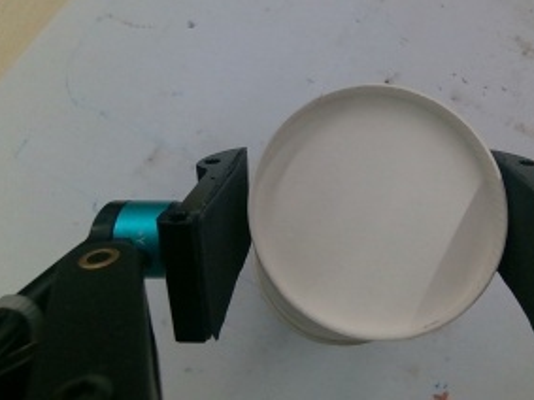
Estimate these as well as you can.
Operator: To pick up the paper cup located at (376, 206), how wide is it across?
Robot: roughly 5.2 cm
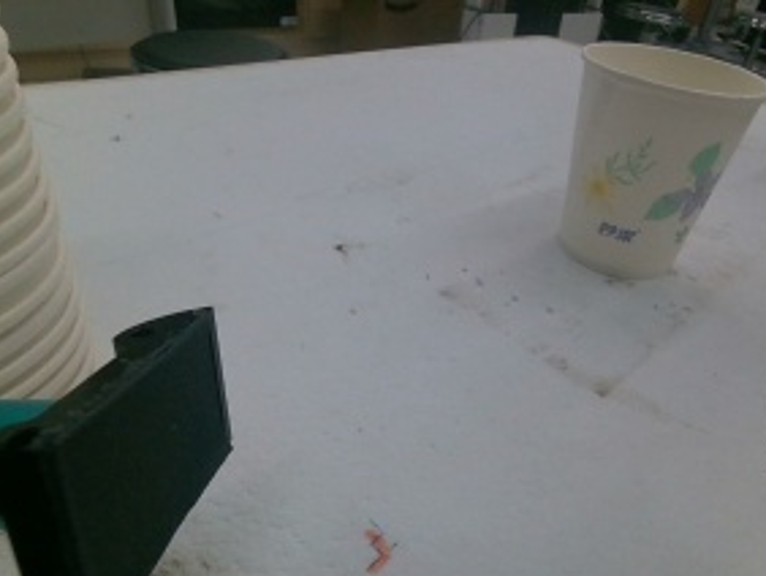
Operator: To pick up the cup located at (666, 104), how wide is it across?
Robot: roughly 5.7 cm
